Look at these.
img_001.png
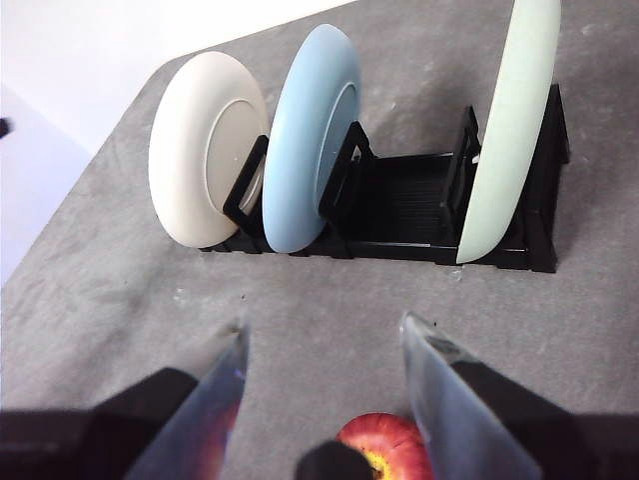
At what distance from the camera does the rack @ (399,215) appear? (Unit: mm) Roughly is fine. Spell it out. four hundred thirty-five millimetres
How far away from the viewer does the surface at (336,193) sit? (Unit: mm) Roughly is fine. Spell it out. four hundred eleven millimetres
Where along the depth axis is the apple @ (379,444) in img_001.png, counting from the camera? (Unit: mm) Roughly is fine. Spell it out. two hundred seventy millimetres
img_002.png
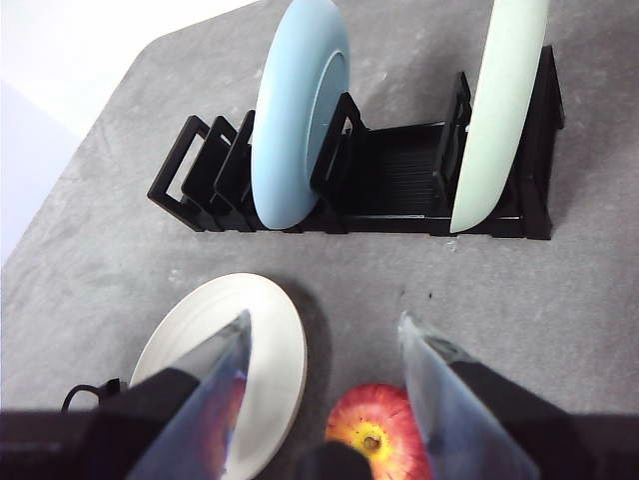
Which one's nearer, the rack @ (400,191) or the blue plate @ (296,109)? the blue plate
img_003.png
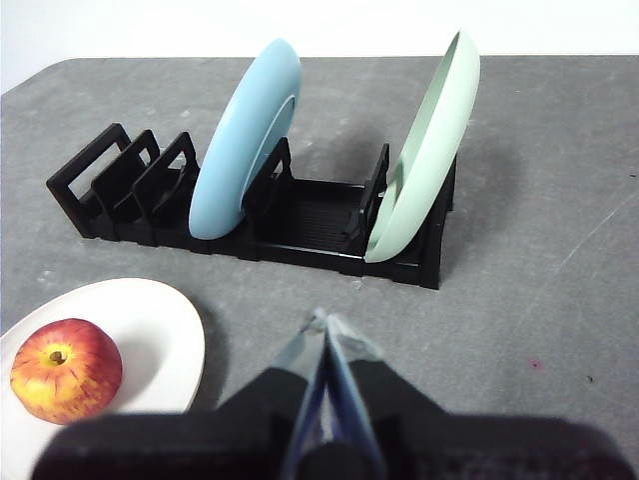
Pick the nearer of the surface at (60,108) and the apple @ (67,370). the apple @ (67,370)
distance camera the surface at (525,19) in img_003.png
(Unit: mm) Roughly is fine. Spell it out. six hundred fifty-six millimetres
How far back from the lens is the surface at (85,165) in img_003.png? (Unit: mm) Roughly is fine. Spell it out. four hundred eighty-seven millimetres
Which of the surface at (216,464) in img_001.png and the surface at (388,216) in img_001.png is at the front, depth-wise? the surface at (216,464) in img_001.png
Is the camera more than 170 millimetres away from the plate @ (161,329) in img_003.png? yes
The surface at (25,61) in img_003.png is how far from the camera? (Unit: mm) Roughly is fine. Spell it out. nine hundred eighty-two millimetres
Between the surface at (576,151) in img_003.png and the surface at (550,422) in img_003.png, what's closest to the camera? the surface at (550,422) in img_003.png
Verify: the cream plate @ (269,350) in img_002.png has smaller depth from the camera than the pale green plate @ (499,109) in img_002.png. no
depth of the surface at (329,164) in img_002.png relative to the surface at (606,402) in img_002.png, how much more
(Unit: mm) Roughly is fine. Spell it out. one hundred thirty-four millimetres
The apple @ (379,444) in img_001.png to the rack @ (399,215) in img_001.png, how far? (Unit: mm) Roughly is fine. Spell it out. two hundred twenty-three millimetres
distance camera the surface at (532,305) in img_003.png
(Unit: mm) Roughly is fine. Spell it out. three hundred seventy-four millimetres
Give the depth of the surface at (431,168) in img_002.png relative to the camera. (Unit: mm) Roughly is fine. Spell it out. four hundred twenty-one millimetres
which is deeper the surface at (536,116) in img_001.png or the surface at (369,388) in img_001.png the surface at (369,388) in img_001.png
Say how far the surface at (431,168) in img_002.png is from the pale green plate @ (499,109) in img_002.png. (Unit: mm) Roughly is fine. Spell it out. one hundred ninety-five millimetres
